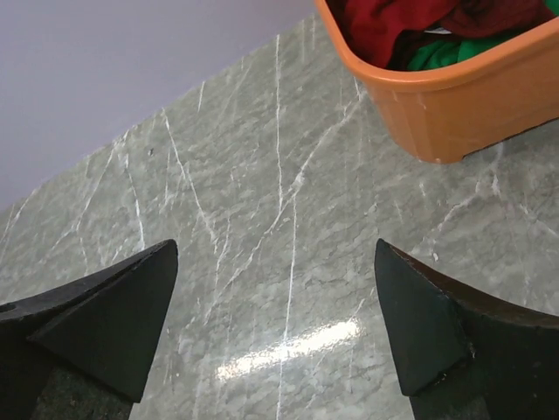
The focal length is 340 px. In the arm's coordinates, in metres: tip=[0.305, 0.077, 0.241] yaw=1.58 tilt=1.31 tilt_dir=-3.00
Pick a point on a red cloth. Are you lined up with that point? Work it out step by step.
Red cloth: at (476, 17)
Going straight down, the gripper lands at: (388, 310)
Offset right in the image ≈ 0.117 m
Offset up in the image ≈ 0.199 m
Image right, in the arm's axes = (cos(yaw), sin(yaw)) = (cos(1.58), sin(1.58)) = (-0.009, 1.000)
Image up, in the arm's axes = (-sin(yaw), cos(yaw)) = (-1.000, -0.009)
Move = offset right · image right + offset up · image up = 0.117 · (-0.009, 1.000) + 0.199 · (-1.000, -0.009) = (-0.200, 0.115) m
New position = tip + move = (0.305, 0.077) + (-0.200, 0.115) = (0.105, 0.192) m
Distance to move = √((-0.200)² + 0.115²) = 0.231 m
Lined up (within 0.02 m)? 0.231 ≥ 0.02, so no
